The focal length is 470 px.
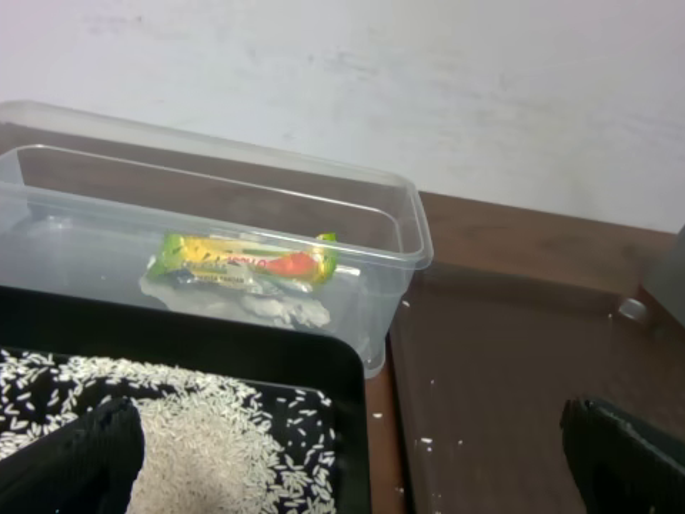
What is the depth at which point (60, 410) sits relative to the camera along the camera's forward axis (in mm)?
258

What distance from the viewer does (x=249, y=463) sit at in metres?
0.254

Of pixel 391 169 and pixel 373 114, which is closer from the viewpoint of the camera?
pixel 373 114

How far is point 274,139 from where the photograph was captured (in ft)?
1.916

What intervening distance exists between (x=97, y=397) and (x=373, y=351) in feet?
0.577

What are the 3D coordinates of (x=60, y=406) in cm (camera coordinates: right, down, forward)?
(-15.8, 8.4, 26.1)

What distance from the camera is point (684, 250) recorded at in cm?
49.5

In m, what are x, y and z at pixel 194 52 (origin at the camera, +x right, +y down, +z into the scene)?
(-0.167, -0.232, 0.524)

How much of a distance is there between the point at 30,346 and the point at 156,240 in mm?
105

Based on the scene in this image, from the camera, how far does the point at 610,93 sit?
58.4 cm

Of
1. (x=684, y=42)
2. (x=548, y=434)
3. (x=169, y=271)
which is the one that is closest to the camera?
(x=169, y=271)

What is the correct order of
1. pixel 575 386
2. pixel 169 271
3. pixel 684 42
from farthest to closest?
pixel 684 42 → pixel 575 386 → pixel 169 271

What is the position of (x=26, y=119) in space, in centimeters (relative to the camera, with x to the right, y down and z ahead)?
(-24.2, -10.6, 35.6)

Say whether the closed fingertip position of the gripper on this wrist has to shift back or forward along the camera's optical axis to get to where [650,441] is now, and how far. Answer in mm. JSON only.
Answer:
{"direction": "back", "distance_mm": 24}

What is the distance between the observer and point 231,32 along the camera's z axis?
20.31 inches

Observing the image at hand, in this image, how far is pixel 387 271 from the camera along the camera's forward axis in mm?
281

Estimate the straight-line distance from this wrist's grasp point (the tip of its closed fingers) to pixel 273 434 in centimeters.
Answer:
19.5

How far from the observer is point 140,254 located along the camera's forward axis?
0.931 feet

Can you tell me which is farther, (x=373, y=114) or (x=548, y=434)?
(x=373, y=114)

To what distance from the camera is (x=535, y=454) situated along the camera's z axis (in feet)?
0.991

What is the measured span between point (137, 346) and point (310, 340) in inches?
4.28

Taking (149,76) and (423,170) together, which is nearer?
(149,76)

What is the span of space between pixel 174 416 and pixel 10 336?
0.381 feet

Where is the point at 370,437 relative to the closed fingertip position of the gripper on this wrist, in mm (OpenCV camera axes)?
(17, 79, 194)

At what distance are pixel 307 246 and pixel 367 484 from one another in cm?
13.0

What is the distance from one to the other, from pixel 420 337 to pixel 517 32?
39.3cm

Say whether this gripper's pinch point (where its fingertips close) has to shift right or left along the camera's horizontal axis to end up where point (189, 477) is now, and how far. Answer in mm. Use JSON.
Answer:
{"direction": "left", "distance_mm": 80}
